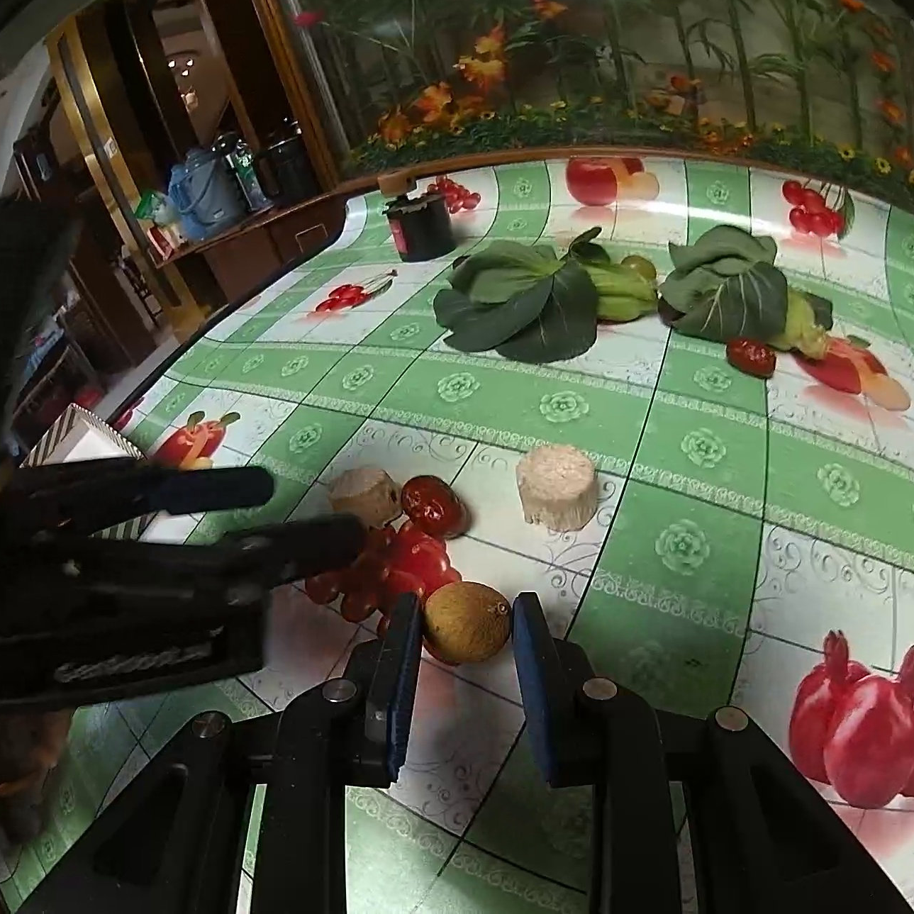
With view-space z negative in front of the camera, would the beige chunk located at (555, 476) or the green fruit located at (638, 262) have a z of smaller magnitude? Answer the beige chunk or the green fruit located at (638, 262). the beige chunk
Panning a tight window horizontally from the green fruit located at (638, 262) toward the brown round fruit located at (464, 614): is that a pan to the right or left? left
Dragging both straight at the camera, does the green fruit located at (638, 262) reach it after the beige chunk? yes
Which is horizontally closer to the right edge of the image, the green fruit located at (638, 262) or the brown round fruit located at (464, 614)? the green fruit
